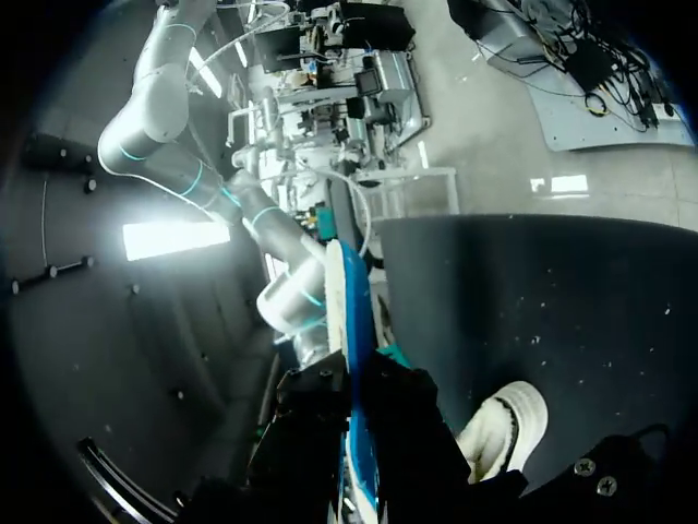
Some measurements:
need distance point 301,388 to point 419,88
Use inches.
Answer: They're about 77.4in apart.
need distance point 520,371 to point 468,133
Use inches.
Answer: They're about 51.4in apart.
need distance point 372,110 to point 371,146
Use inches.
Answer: They're about 42.4in apart.
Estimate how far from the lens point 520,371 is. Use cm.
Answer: That's 18.7cm.
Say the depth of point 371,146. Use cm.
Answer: 284.4cm from the camera.
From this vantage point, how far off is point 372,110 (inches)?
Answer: The depth is 70.3in.
